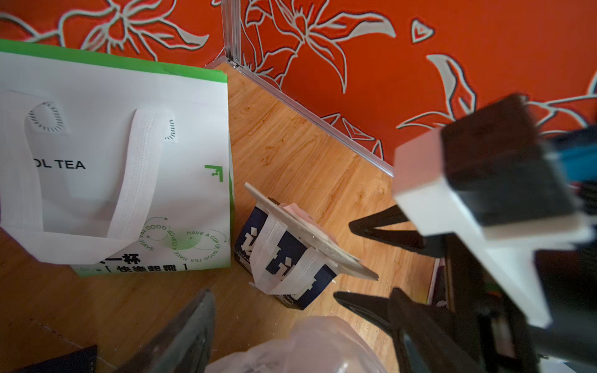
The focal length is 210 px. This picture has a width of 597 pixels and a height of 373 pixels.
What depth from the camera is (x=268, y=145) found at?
0.493 meters

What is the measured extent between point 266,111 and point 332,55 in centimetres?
20.5

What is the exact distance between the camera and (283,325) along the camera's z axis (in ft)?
1.110

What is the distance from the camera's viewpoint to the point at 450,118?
1.532 feet

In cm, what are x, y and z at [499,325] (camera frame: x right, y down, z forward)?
(9.8, 6.8, 10.4)

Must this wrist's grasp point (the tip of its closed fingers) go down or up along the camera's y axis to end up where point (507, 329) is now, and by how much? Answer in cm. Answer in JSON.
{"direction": "down", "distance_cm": 1.7}

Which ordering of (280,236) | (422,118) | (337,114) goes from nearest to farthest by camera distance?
(280,236), (422,118), (337,114)

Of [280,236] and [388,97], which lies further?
[388,97]

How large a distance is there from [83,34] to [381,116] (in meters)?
0.602

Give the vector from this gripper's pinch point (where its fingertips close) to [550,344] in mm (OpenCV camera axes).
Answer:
(121, 25, 7)

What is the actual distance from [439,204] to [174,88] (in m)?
0.209

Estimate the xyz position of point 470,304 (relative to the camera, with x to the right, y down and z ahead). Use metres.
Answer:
(0.088, 0.061, 0.109)

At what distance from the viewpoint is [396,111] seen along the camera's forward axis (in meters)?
0.515

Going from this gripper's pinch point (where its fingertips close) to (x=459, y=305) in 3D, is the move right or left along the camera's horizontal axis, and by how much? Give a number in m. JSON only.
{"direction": "right", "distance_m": 0.083}

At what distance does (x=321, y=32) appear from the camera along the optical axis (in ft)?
1.588

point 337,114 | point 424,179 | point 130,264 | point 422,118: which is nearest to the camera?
point 424,179

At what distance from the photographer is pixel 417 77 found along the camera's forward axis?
0.443 meters

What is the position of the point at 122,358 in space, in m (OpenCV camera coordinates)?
(-0.240, 0.222, 0.278)

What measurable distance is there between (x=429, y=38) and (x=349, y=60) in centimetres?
16.3

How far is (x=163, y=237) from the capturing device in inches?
10.22

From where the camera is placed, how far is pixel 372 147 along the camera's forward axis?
619 mm

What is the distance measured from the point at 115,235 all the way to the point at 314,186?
0.347 m

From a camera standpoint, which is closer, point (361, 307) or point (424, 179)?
point (424, 179)

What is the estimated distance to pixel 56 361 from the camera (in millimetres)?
260

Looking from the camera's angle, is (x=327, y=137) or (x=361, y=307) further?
(x=327, y=137)

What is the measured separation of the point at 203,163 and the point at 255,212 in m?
0.077

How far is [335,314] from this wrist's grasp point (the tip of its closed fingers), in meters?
0.319
